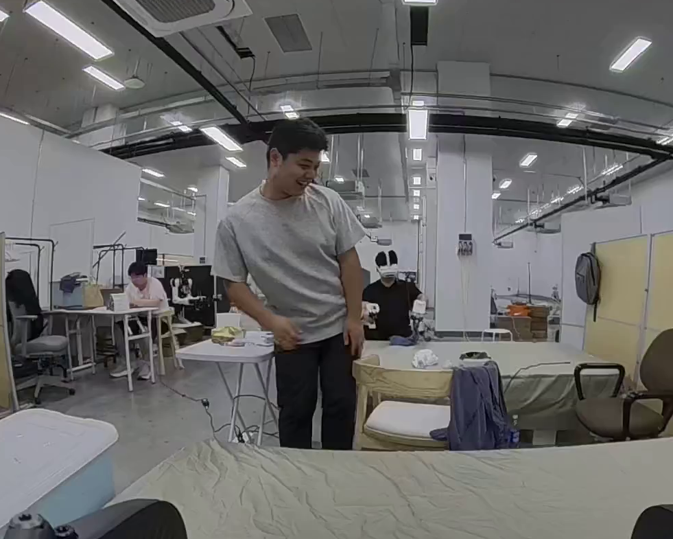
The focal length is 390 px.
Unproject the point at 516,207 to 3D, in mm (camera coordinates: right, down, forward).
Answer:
(3826, -1433, 7784)

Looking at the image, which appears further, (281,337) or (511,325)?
(511,325)

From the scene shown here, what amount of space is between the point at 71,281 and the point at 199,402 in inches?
88.38

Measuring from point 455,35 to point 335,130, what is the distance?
2714mm

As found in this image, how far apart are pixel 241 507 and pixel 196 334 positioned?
5.318 metres

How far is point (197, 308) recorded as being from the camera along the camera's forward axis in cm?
656.7

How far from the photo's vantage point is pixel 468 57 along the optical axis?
6.484m

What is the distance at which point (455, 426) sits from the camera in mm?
1168

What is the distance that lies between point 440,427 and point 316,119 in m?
6.147

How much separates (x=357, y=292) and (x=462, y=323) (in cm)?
548.4

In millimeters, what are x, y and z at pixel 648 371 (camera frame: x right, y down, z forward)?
(1603, 505, 1524)

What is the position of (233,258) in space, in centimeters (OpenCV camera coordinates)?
(-39.2, -4.6, 146.7)

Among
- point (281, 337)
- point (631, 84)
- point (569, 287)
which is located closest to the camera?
point (281, 337)

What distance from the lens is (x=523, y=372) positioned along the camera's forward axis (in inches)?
77.15

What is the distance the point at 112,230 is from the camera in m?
5.862

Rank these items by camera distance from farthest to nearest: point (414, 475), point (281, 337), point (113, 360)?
point (113, 360) → point (281, 337) → point (414, 475)

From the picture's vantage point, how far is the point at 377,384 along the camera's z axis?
51.63 inches

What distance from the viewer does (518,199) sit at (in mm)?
7781

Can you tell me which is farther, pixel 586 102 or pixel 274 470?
pixel 586 102

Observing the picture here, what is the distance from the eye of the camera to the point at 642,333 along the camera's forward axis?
208.0 centimetres

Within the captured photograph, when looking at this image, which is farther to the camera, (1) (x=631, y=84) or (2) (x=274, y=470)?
(1) (x=631, y=84)

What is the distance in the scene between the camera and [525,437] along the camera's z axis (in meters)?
2.017

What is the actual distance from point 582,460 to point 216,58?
8143mm
